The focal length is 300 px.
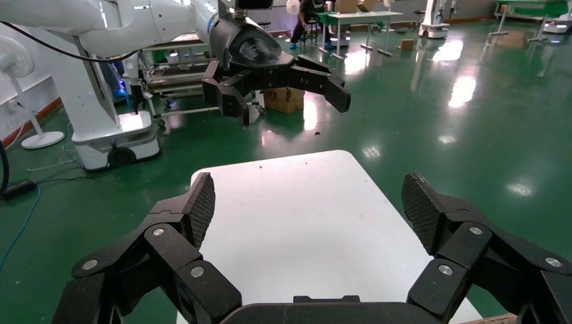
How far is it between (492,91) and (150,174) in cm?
338.6

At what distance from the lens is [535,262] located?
87mm

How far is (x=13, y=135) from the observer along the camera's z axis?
8.593 feet

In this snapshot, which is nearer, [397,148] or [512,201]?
[512,201]

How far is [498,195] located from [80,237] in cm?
233.8

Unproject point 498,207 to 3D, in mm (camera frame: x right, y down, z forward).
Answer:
(1163, 234, 1613)

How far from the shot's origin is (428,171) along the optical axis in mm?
1936

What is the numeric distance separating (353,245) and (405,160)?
1556 mm

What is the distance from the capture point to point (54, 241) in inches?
59.89

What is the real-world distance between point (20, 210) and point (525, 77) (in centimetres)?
485.9

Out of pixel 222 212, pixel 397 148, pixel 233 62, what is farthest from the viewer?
pixel 397 148

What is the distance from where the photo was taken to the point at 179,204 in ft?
0.38

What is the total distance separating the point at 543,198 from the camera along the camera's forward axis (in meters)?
1.66

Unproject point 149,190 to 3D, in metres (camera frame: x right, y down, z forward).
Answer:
(-0.888, 0.163, 1.879)

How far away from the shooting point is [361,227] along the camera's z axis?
71.6 cm

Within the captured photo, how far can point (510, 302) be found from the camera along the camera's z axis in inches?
3.74

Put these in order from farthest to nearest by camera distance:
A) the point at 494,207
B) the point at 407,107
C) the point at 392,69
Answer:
the point at 392,69 → the point at 407,107 → the point at 494,207

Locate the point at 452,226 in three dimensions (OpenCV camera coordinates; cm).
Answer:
(6.0, 2.2, 10.7)

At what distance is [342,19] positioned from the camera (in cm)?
478.2

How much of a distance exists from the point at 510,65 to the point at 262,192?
4450mm

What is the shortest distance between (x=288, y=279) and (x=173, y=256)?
0.55 metres

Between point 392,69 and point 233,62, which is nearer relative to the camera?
point 233,62
